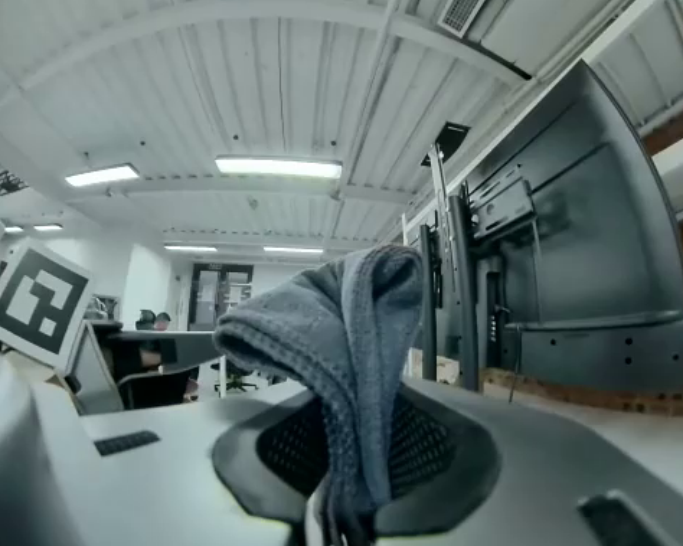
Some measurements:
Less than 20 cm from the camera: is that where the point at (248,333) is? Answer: yes
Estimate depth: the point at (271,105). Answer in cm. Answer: roughly 159.3 cm
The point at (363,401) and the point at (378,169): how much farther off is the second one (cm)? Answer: roughly 238.9 cm
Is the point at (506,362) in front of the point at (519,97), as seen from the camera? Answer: yes
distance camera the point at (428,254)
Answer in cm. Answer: roughly 73.8 cm
